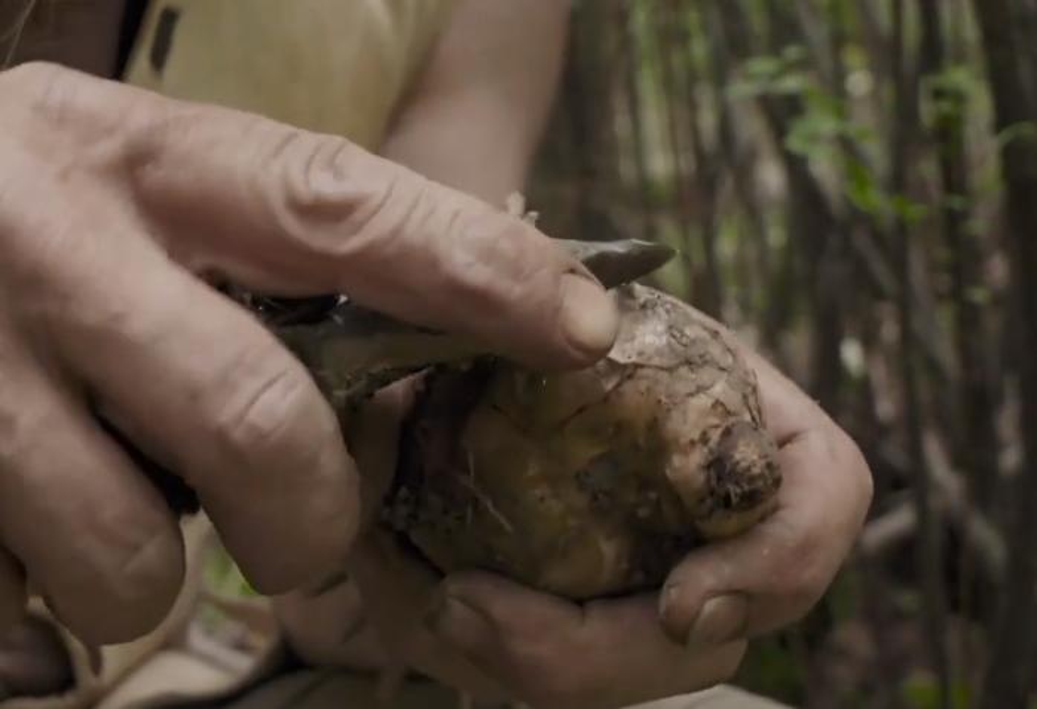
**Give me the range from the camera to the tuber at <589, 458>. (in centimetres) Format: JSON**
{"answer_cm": 44.9}

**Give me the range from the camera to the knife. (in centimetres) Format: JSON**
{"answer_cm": 42.3}

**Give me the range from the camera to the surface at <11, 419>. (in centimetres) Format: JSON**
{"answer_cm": 39.6}

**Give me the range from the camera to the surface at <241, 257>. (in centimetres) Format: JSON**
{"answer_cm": 40.9}

